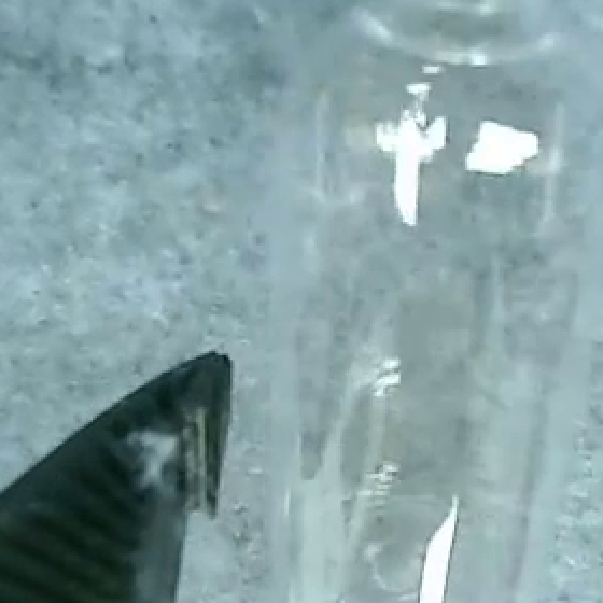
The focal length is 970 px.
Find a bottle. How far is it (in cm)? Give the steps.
Position in the image: (444, 188)
Edge pixels: (272, 249), (602, 298)
Size in the image = √((602 - 272)² + (298 - 249)²) = 334 px
Actual size ≈ 5.0 cm
Depth = focal length · actual size / size in the image = 970 · 5.0 / 334 = 14.5 cm
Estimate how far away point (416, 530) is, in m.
0.17
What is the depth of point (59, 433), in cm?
17.3
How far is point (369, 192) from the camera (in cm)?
13.9
